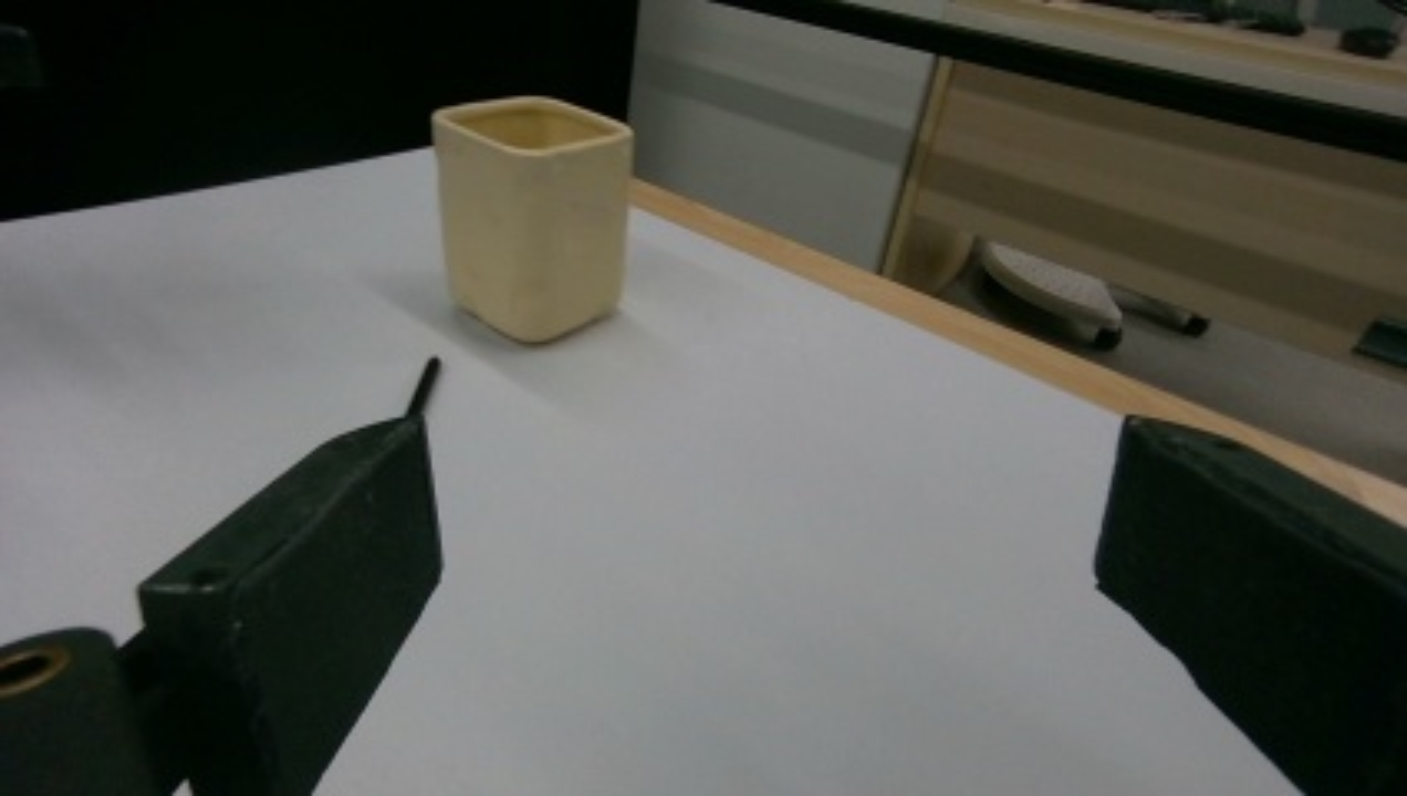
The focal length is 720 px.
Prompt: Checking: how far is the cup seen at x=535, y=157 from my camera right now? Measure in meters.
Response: Depth: 0.334 m.

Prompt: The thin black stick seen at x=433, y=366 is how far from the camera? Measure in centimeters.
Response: Close to 36.6 cm.

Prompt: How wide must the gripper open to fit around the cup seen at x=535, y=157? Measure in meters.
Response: Looks like 0.097 m.

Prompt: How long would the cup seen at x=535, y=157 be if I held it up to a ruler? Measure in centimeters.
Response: Roughly 13.9 cm at its longest.

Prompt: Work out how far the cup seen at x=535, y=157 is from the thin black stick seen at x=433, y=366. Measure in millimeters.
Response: approx 117 mm

